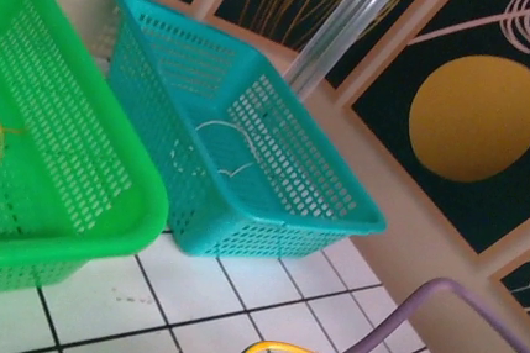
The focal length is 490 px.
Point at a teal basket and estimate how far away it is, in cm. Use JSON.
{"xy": [260, 186], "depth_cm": 65.4}
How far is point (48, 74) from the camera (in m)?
0.436
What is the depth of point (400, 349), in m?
0.604
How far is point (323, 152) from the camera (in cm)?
62.4
